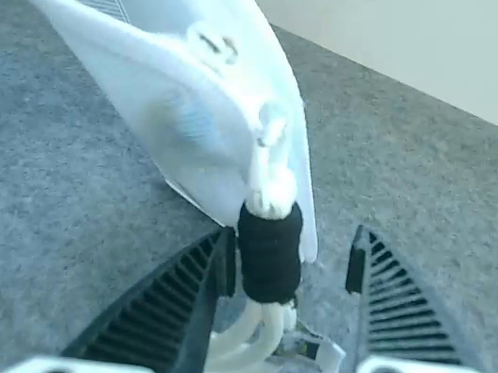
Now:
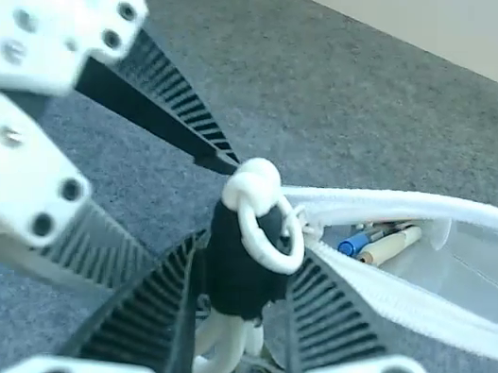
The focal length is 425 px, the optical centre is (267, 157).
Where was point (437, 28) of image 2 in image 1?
[467, 82]
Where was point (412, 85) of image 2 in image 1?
[443, 142]
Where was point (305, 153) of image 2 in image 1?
[321, 215]
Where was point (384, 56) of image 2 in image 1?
[408, 109]
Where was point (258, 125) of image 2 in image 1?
hidden
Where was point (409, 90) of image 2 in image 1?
[440, 147]
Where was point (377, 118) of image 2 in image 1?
[406, 177]
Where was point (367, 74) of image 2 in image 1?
[390, 127]
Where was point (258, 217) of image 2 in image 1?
moved
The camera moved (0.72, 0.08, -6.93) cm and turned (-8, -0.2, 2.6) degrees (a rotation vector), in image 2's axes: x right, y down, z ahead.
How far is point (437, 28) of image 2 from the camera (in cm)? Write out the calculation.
Match in image 1: (467, 82)
Lens distortion: small
Without the rotation = (467, 82) rotated by (8, 0.2, -2.6) degrees = (471, 9)
Parallax in x = 471 - 437 = 34 px
Pixels from centre = 471 - 267 = 204 px
Depth = (focal length * move right - pixels from centre * move ahead) / parallax = (425 * 0.72 - 204 * (-6.93)) / 34 = (306 - (-1413.72)) / 34 = 1719.72 / 34 = 50.6 cm
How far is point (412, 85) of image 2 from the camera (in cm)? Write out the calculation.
Match in image 1: (443, 142)
Lens distortion: small
Without the rotation = (443, 142) rotated by (8, 0.2, -2.6) degrees = (445, 74)
Parallax in x = 445 - 412 = 33 px
Pixels from centre = 445 - 267 = 178 px
Depth = (focal length * move right - pixels from centre * move ahead) / parallax = (425 * 0.72 - 178 * (-6.93)) / 33 = (306 - (-1233.54)) / 33 = 1539.54 / 33 = 46.7 cm
